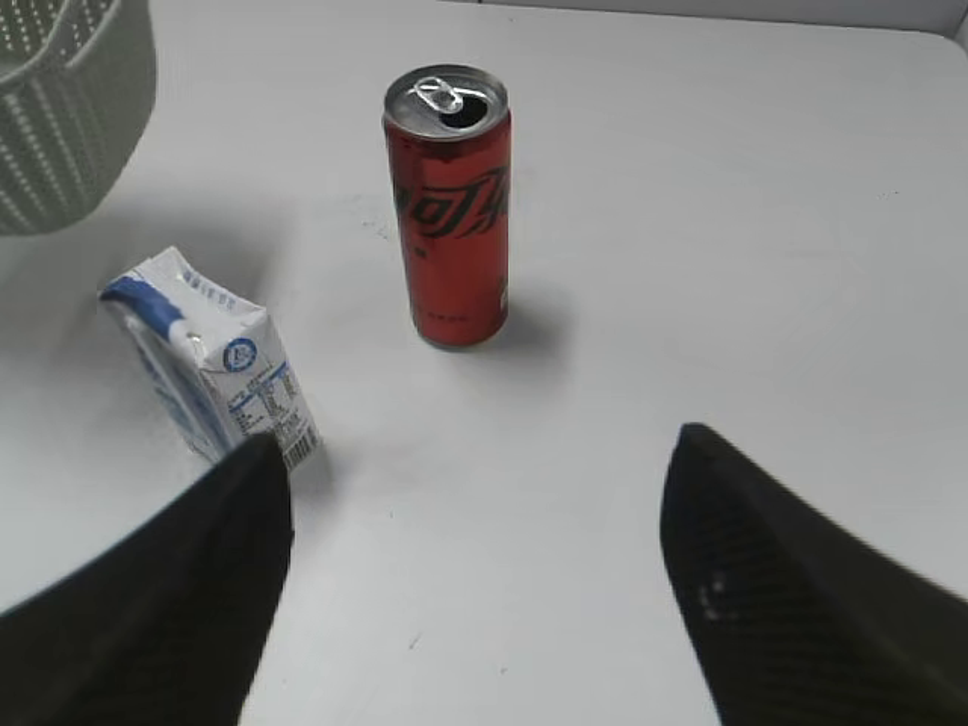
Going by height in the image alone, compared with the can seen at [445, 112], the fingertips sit lower.
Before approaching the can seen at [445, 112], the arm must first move 0.4 in left and 1.2 in up.
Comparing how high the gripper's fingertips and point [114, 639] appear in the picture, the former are higher.
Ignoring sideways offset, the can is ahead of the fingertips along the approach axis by 8.4 in.
